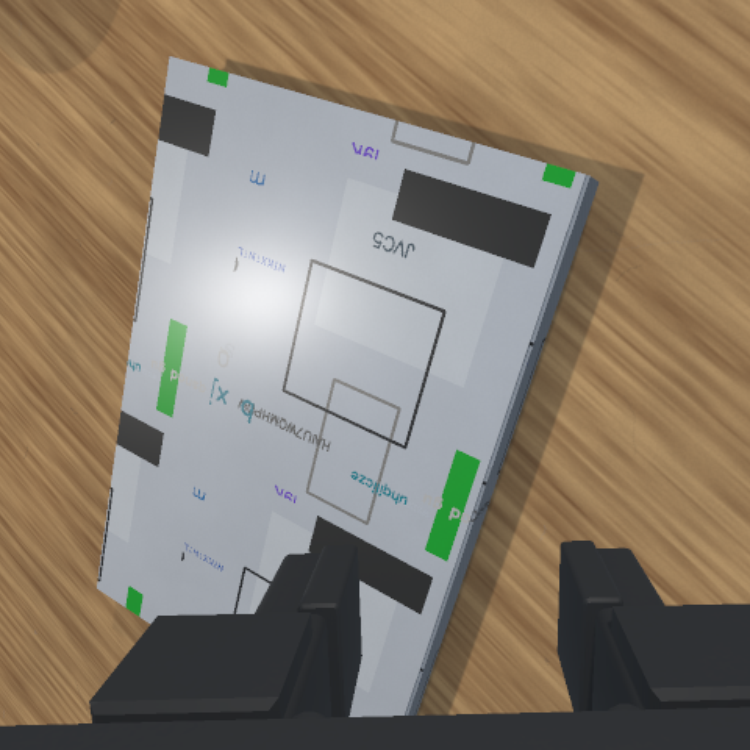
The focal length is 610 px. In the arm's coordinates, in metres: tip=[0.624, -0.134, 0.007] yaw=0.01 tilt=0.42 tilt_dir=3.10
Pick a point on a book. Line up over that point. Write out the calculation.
Book: pixel (327, 358)
Going straight down, the gripper lands at: (561, 468)
Gap right in the picture ≈ -0.075 m
Gap up in the picture ≈ 0.033 m
Picture right, in the arm's axes = (cos(yaw), sin(yaw)) = (cos(0.01), sin(0.01)) = (1.000, 0.010)
Picture up, in the arm's axes = (-sin(yaw), cos(yaw)) = (-0.010, 1.000)
Move = gap right · picture right + gap up · picture up = -0.075 · (1.000, 0.010) + 0.033 · (-0.010, 1.000) = (-0.075, 0.032) m
Target = tip + move = (0.624, -0.134) + (-0.075, 0.032) = (0.549, -0.102) m
Distance to move = √((-0.075)² + 0.032²) = 0.082 m
Lined up to begin with (within 0.02 m)? 0.082 ≥ 0.02, so no
